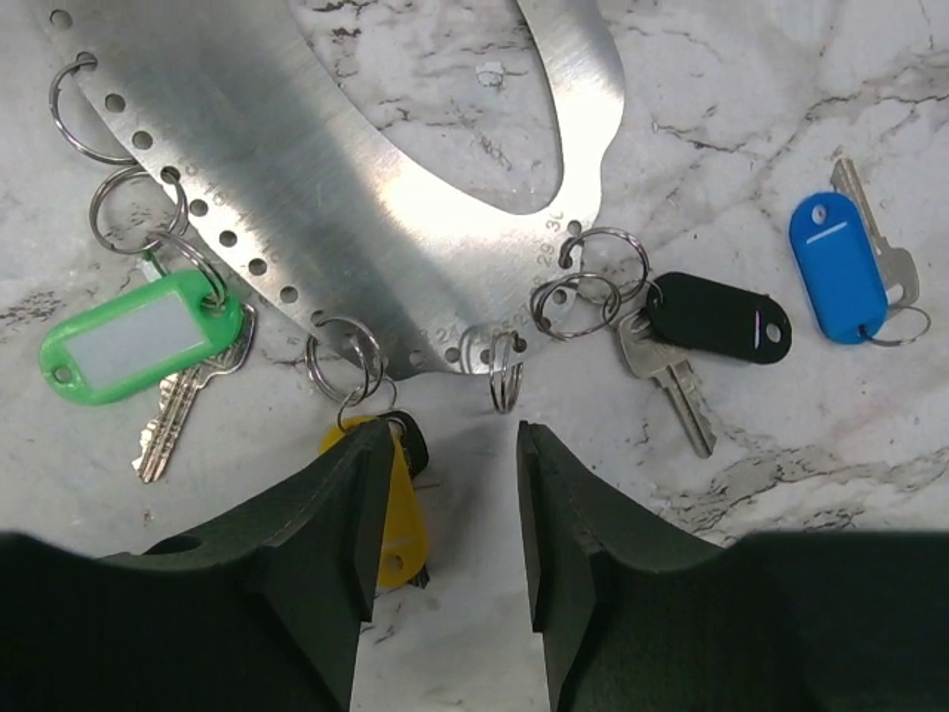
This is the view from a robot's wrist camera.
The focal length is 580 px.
Q: Which way should I slide the crop box to centre the black-tagged key seen at x=697, y=312, right or left?
A: right
Q: If a box is put right beside the black-tagged key seen at x=697, y=312 on its left-hand side in the picture, is it horizontally closer to the green-tagged key seen at x=110, y=352 than the black-tagged key seen at x=697, y=312 is?
A: yes
Q: If a robot used the green-tagged key seen at x=110, y=352's position as its estimate of where the yellow-tagged key seen at x=404, y=556 is, which way would that estimate be off in the image, right or left?
A: left
Q: Using only one horizontal arrow key, which one, right or left, walks a crosshair from the blue-tagged key seen at x=832, y=248 onto the silver key seen at x=650, y=359?
A: left
Q: With the camera turned upside down around its lens axis, which side of the silver key seen at x=650, y=359 would the yellow-tagged key seen at x=404, y=556 be on, left or right?
A: right
Q: If the picture loses rows of pixels from its top, does the yellow-tagged key seen at x=404, y=556 outlast the silver key seen at x=650, y=359?
A: yes
